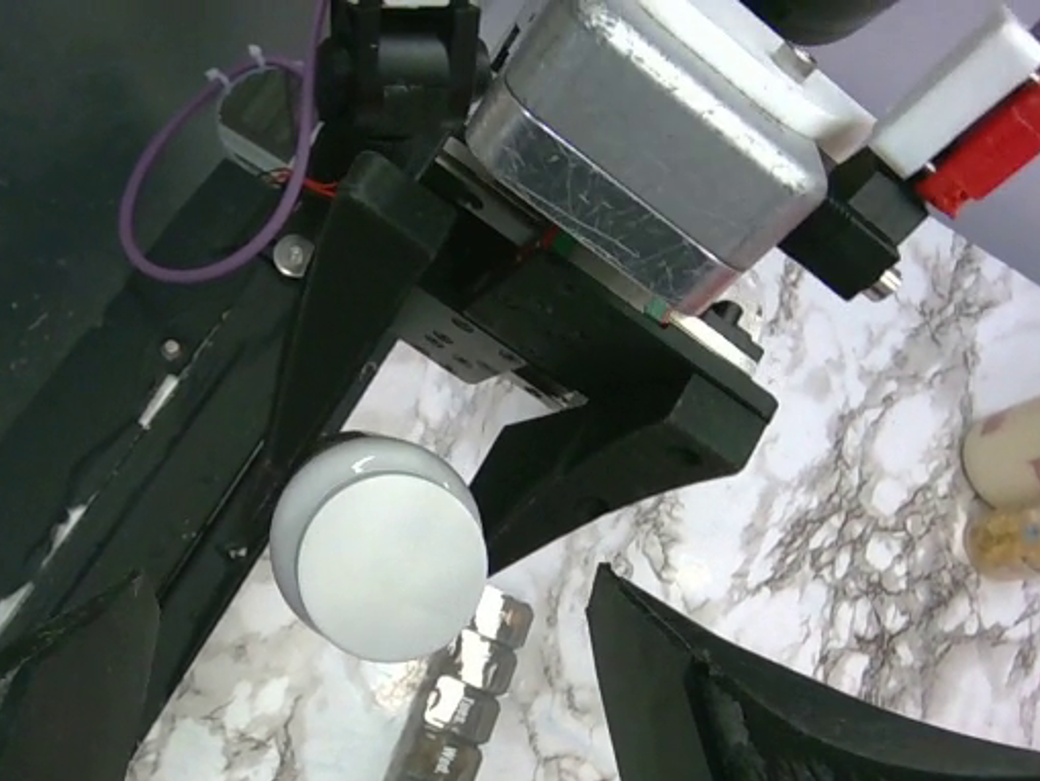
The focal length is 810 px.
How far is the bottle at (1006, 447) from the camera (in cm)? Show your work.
True span ≈ 6.7 cm
Edge pixels: (1006, 411), (1006, 508)
Span in the image = 508 - 411 = 97 px
Depth = focal length · true span / span in the image = 810 · 6.7 / 97 = 55.9 cm
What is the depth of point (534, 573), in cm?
49.9
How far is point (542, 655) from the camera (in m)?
0.486
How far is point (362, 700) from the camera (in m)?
0.459
